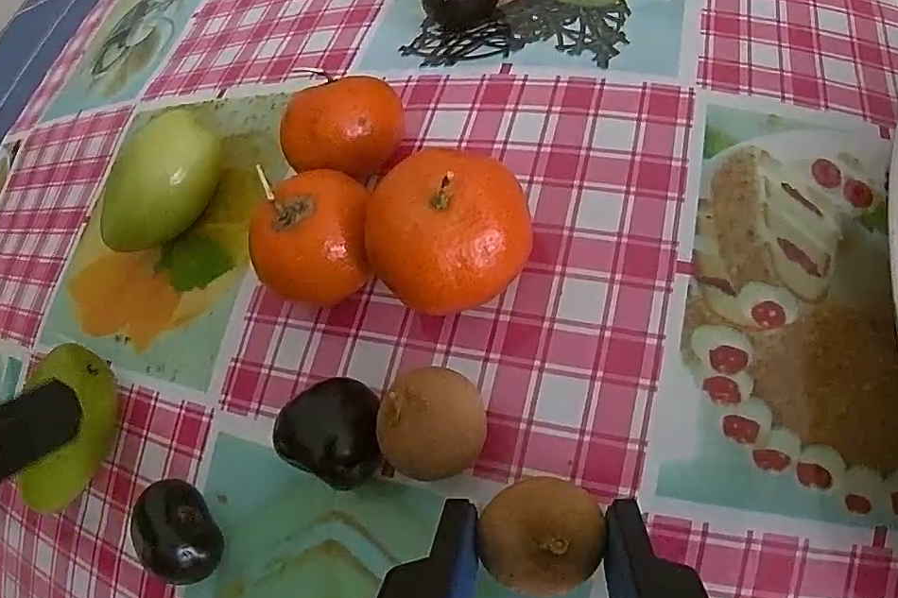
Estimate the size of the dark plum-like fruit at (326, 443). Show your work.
Physical span: about 2.5 cm
Edges: (324, 380), (329, 487)
Span in pixels = sqrt((329 - 324)^2 + (487 - 380)^2) = 107 px
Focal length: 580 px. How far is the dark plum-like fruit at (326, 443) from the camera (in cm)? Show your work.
Distance = focal length * physical span / span in pixels = 580 * 2.5 / 107 = 13.6 cm
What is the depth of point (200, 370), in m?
0.157
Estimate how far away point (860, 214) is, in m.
0.137
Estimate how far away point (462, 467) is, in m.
0.124
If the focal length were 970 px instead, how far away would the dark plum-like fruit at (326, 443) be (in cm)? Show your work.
Distance = focal length * physical span / span in pixels = 970 * 2.5 / 107 = 22.7 cm
